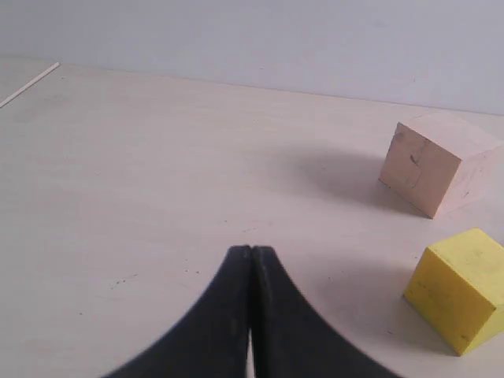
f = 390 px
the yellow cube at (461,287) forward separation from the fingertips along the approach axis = 0.125 m.
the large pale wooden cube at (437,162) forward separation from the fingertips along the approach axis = 0.269 m.
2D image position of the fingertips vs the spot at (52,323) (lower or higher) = Higher.
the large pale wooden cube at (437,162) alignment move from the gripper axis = 0.185 m to the right, then 0.057 m down.
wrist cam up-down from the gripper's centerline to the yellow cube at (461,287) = 0.099 m down.
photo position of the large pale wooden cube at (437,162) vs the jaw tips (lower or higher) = Higher.
